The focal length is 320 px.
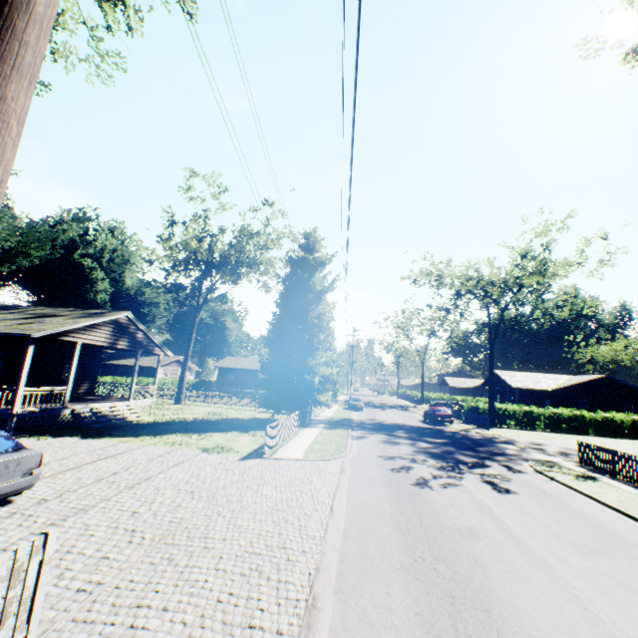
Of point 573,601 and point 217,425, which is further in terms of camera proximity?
point 217,425

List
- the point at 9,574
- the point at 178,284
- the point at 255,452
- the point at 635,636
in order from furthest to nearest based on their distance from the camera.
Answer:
the point at 178,284
the point at 255,452
the point at 635,636
the point at 9,574

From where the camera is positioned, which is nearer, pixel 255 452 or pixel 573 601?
pixel 573 601

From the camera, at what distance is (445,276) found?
3769 cm

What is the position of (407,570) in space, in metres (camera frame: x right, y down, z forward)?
(1.67, 4.77, 6.04)

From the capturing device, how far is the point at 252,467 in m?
12.1

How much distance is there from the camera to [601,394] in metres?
38.8

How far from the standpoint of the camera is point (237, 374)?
59.0m

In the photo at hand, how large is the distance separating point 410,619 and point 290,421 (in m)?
14.6

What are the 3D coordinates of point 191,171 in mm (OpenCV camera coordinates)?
(-10976, -12697, 27547)

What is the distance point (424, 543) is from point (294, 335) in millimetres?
18327

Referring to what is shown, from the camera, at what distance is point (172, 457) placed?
1266 cm

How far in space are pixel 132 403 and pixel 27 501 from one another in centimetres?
1459

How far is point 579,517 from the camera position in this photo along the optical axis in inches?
375

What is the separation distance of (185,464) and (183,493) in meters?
3.12

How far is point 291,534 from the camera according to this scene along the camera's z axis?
7004 mm

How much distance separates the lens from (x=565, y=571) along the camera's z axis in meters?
6.47

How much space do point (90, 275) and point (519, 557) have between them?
171 feet

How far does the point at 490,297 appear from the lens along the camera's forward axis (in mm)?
38562

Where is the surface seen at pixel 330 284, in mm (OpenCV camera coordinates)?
(968, -2903, 26922)

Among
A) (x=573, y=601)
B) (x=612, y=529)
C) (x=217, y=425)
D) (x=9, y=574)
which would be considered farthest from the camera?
(x=217, y=425)

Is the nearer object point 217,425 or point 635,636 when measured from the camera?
point 635,636

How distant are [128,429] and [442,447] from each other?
59.5ft
